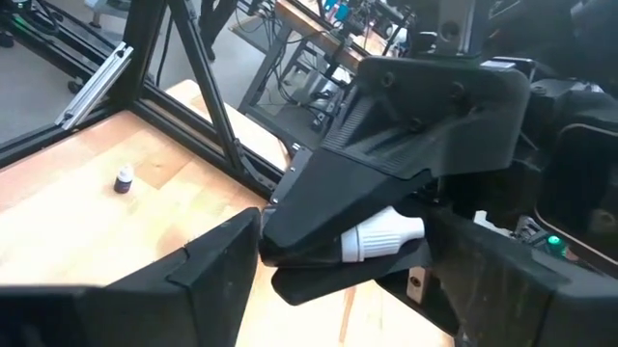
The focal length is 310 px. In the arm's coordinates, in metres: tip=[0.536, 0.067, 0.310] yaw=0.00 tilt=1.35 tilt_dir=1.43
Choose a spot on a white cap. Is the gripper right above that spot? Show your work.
White cap: pixel (374, 240)
Going straight down, the gripper lands at: (338, 226)
Error right in the image: about 0.002 m
Error up in the image: about -0.016 m
Image right, in the arm's axes = (cos(yaw), sin(yaw)) = (cos(0.00), sin(0.00)) = (1.000, 0.000)
Image up, in the arm's axes = (-sin(yaw), cos(yaw)) = (0.000, 1.000)
Move = error right * image right + error up * image up = 0.002 * (1.000, 0.000) + (-0.016) * (0.000, 1.000) = (0.002, -0.016) m
Goal = tip + move = (0.536, 0.067) + (0.002, -0.016) = (0.538, 0.051) m
Length of the move = sqrt(0.002^2 + (-0.016)^2) = 0.016 m
Lined up (within 0.02 m)? 0.016 < 0.02, so yes
